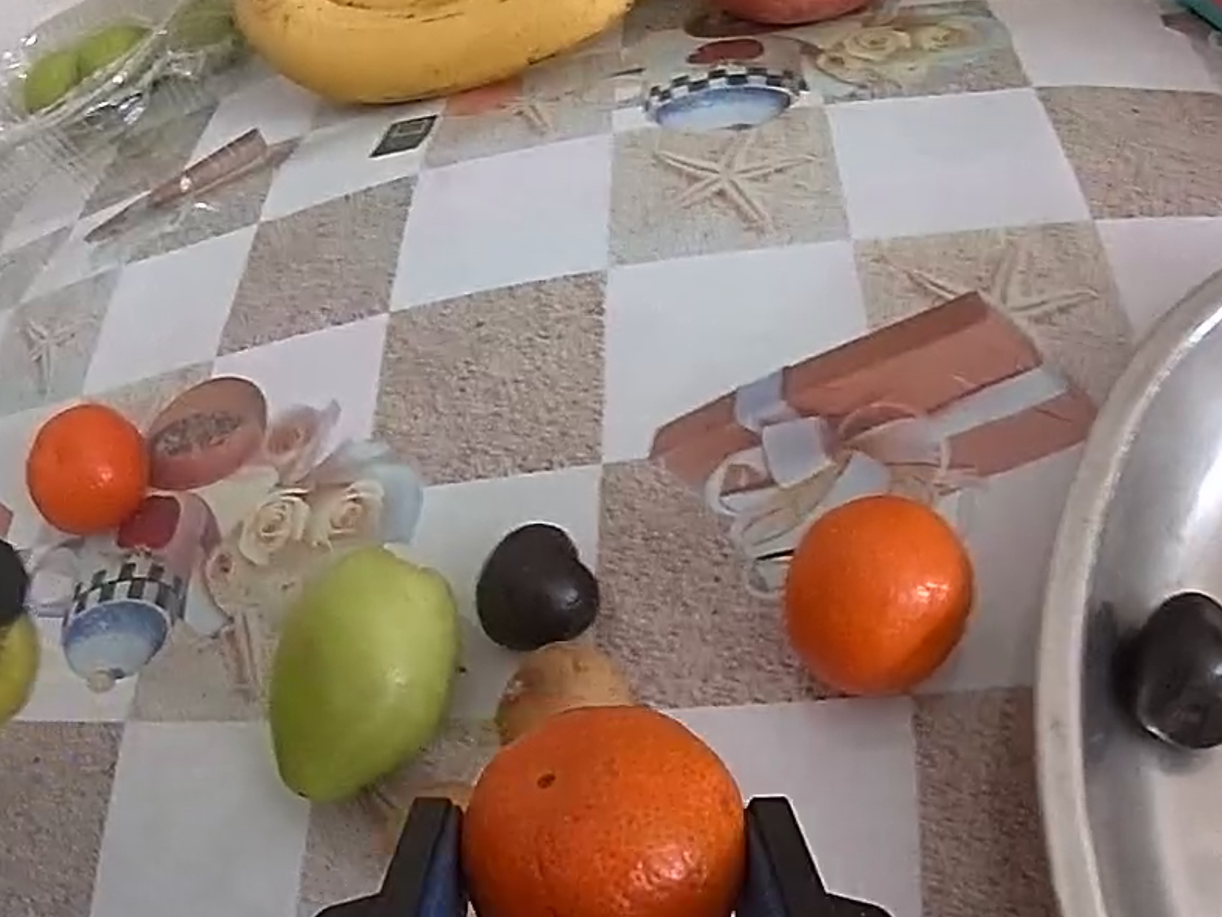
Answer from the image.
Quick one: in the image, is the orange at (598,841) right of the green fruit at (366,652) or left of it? right
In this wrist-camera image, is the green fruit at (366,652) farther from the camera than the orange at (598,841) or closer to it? farther
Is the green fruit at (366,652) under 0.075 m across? yep
